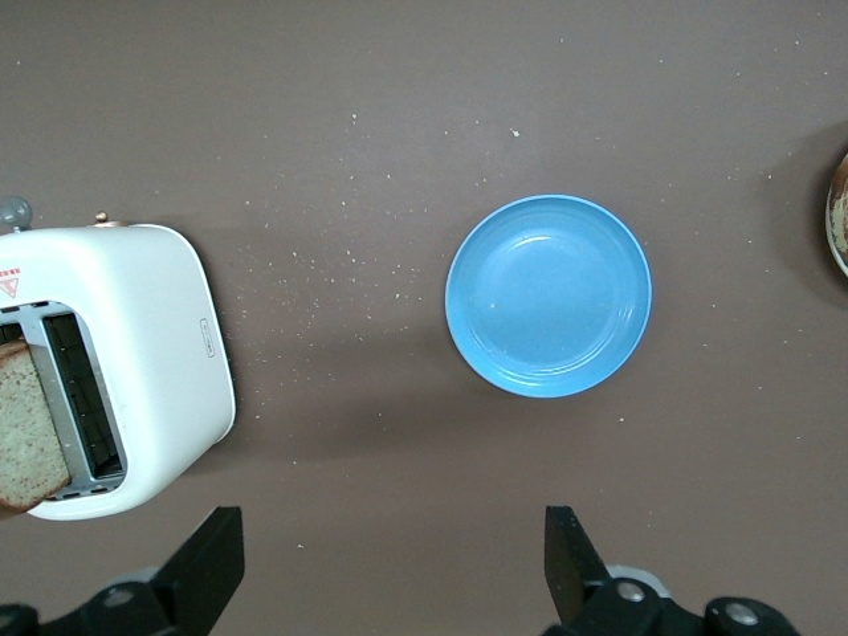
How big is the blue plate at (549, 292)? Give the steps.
Actual size ~ 19.8 cm
Edge pixels: (445, 296), (651, 296)
Size in the image = 651 - 445 = 206 px
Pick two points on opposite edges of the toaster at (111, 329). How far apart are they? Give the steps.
Actual size ~ 22.1 cm
Edge pixels: (95, 224), (140, 504)
Size in the image = sqrt((140 - 95)**2 + (504 - 224)**2) = 284 px
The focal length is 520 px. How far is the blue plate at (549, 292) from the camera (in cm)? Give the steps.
Distance from the camera = focal length * actual size / size in the image = 520 * 19.8 / 206 = 50.0 cm
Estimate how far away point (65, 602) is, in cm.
59.1
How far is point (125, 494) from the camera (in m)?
0.385
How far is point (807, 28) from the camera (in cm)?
46.9
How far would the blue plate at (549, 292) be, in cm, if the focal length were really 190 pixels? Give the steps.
Distance from the camera = focal length * actual size / size in the image = 190 * 19.8 / 206 = 18.3 cm
